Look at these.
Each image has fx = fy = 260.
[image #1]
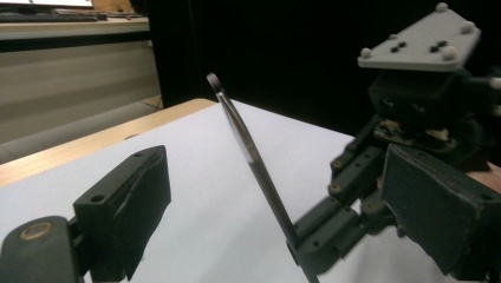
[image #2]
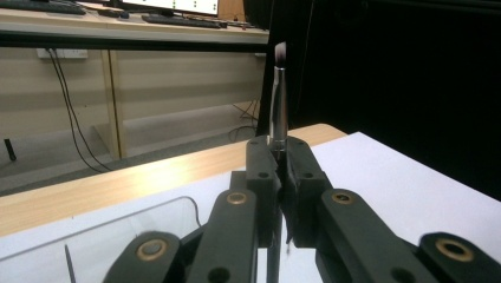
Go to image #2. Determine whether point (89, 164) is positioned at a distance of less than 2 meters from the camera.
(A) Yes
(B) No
A
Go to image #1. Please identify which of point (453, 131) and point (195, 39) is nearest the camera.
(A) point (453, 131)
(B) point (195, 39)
A
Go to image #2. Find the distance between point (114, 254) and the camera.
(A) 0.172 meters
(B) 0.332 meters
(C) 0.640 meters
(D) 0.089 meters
A
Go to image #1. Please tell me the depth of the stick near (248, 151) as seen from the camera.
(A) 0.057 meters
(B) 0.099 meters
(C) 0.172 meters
B
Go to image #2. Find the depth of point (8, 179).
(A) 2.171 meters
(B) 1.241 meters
B
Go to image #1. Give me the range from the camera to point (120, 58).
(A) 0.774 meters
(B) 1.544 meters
B
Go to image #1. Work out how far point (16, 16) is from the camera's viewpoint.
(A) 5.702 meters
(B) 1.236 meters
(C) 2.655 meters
B
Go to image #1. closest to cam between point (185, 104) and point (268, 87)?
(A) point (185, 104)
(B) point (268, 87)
A
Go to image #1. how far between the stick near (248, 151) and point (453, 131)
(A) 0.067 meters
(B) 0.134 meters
B
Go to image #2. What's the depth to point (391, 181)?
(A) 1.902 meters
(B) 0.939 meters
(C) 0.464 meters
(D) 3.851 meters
C
